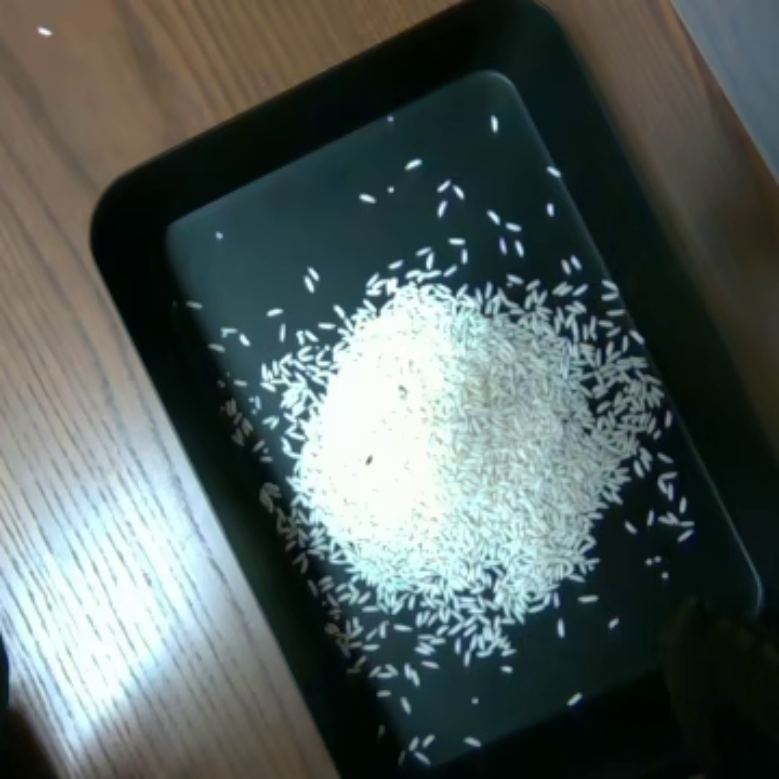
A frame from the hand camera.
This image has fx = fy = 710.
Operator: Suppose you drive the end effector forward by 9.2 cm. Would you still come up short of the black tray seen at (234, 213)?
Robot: Yep.
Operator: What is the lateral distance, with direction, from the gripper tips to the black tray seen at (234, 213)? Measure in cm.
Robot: About 3.9 cm left.
